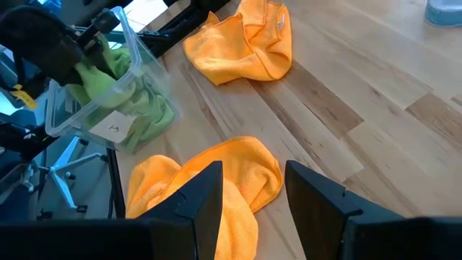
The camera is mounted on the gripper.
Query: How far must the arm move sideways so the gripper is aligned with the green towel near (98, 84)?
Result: 22.3 centimetres to the left
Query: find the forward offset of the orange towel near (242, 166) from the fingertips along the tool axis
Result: 21.7 centimetres
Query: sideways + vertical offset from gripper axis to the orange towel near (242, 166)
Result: 0.1 centimetres to the left, then 11.9 centimetres down
